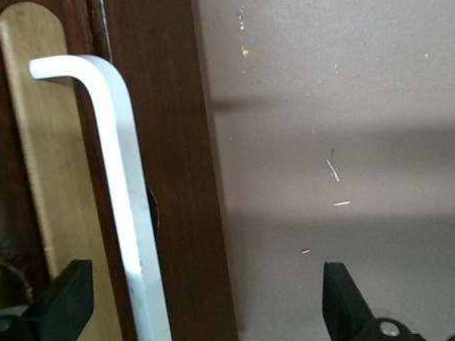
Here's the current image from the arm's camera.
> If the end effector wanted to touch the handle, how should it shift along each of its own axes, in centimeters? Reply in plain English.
3.5 cm to the left, 8.0 cm up and 2.3 cm back, relative to the hand.
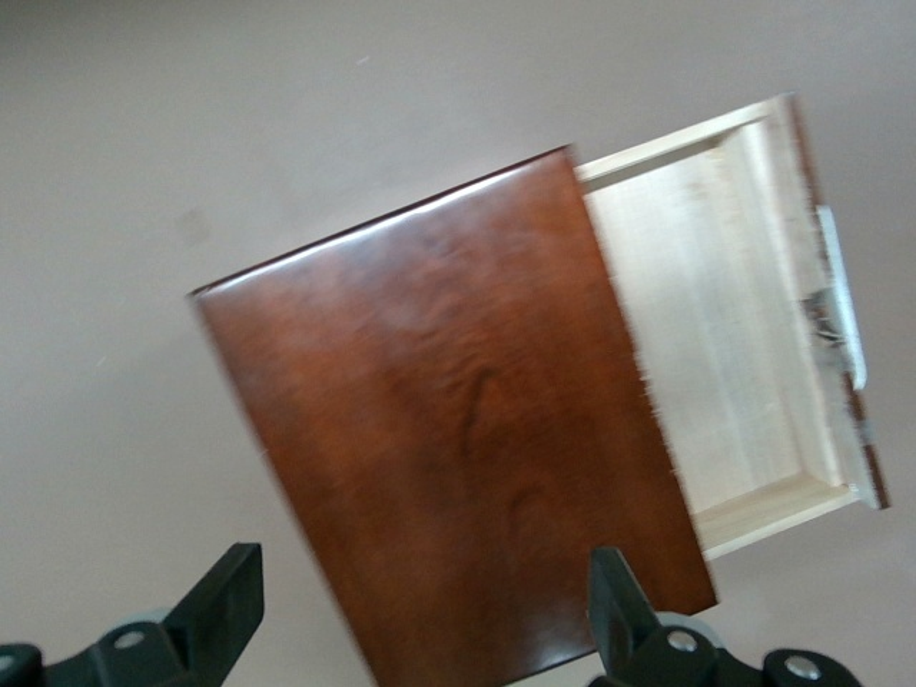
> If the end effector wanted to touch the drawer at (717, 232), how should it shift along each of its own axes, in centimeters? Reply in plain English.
21.8 cm to the right, 13.2 cm up and 29.9 cm forward, relative to the hand.
